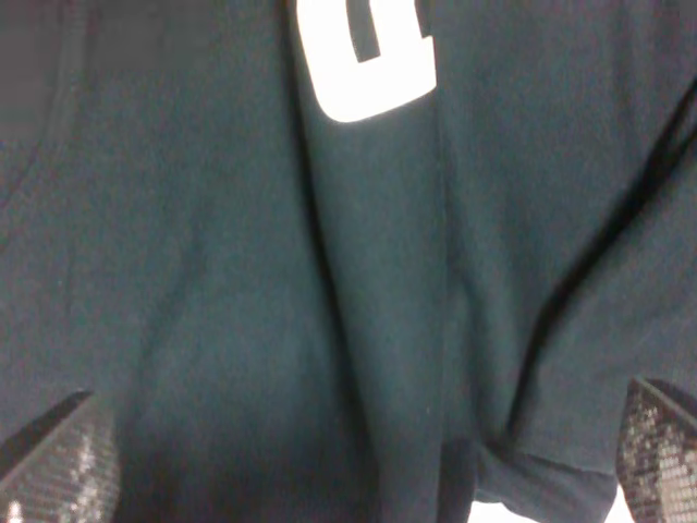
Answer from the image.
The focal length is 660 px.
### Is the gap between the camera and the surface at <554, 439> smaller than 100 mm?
Nope

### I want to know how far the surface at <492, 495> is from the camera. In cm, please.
~26.2 cm

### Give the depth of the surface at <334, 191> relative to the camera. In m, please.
~0.202 m

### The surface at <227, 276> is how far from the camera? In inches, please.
~8.5 in

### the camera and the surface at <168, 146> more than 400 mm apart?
Nope

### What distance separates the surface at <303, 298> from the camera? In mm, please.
~224 mm

